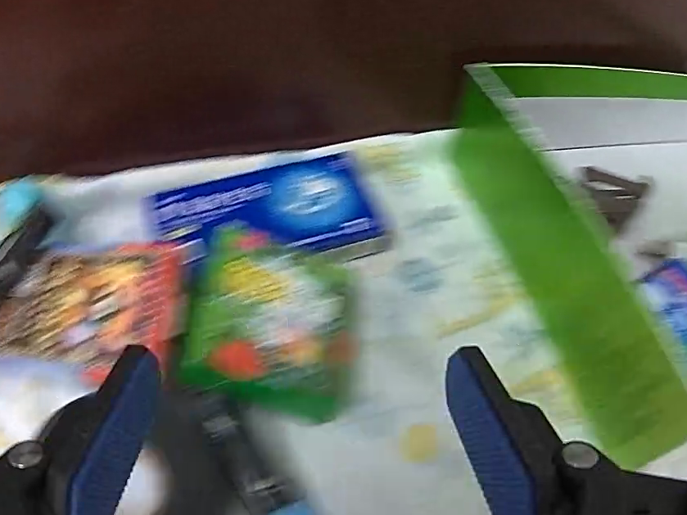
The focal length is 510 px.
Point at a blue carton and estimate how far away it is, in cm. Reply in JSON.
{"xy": [275, 206], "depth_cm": 22.2}
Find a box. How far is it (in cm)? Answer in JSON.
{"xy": [594, 296], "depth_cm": 17.1}
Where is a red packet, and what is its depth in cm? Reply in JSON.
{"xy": [87, 304], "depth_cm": 17.1}
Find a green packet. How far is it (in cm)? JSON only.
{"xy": [275, 329], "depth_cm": 16.9}
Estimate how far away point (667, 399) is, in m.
0.133
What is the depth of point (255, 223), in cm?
21.6
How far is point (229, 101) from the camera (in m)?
0.221
